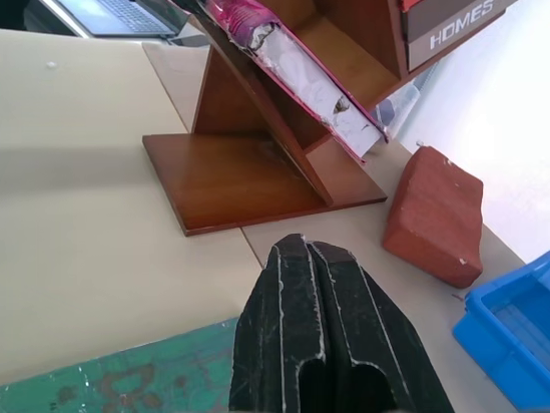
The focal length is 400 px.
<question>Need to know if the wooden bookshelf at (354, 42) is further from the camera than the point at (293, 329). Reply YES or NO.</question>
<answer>YES</answer>
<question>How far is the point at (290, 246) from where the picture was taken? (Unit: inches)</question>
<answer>3.1</answer>
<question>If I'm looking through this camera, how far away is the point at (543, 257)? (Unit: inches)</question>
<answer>19.5</answer>
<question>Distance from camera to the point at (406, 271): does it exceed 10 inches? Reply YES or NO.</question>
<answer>YES</answer>
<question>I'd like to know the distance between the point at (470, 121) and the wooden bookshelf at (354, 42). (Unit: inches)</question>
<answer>23.6</answer>
